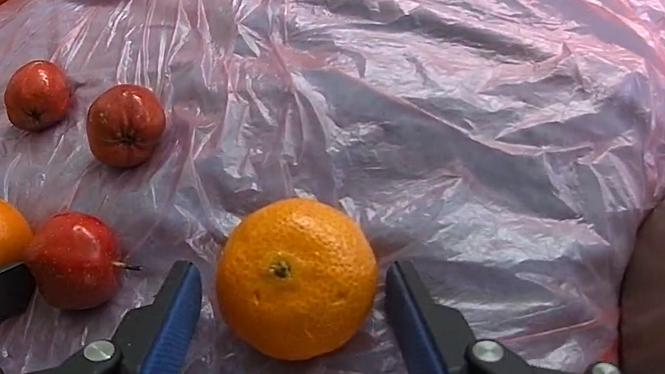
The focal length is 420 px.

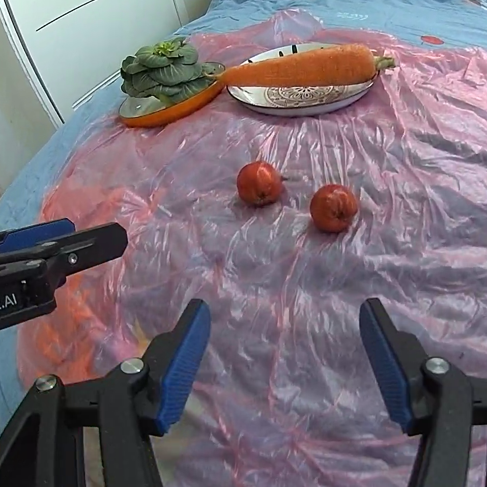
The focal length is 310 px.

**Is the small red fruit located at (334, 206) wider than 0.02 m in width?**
yes

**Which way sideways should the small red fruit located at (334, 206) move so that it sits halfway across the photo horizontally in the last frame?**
left

